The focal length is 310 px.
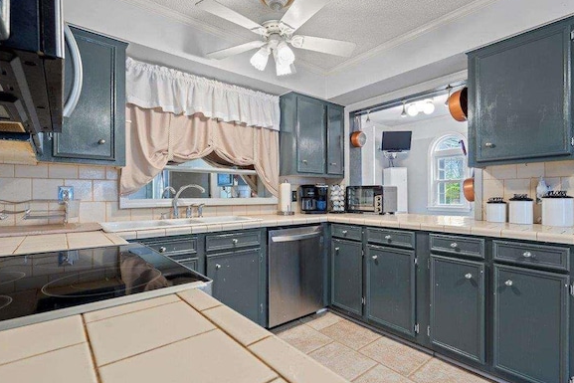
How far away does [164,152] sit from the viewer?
2559mm

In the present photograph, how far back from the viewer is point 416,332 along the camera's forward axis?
2.22 metres

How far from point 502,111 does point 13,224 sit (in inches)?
130

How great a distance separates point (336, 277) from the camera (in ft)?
9.33

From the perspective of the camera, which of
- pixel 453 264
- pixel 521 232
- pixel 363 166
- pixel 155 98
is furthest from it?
pixel 363 166

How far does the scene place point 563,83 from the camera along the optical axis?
1.81 m

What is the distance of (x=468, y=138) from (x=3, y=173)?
126 inches

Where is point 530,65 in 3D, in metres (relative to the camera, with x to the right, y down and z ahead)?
(1.57, -0.81, 1.95)

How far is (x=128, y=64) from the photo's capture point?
92.4 inches

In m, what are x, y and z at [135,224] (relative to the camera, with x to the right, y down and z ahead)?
(-1.14, 0.25, 2.36)

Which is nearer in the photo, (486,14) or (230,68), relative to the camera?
(486,14)

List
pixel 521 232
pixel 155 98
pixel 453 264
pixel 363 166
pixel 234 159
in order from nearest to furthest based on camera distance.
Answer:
1. pixel 521 232
2. pixel 453 264
3. pixel 155 98
4. pixel 234 159
5. pixel 363 166

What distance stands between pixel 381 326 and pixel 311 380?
2366 mm

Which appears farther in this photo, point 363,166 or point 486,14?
point 363,166

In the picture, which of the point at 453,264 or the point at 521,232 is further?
the point at 453,264

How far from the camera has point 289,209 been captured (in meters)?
3.16

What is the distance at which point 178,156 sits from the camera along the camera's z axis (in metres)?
2.63

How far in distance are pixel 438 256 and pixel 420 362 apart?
0.74 m

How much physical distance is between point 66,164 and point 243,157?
1.38 meters

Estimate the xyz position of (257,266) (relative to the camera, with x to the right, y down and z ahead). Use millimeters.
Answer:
(-235, 595, 2446)

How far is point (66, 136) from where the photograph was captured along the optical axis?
6.48 feet

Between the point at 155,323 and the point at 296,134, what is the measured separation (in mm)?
2746

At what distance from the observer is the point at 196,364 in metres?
0.43
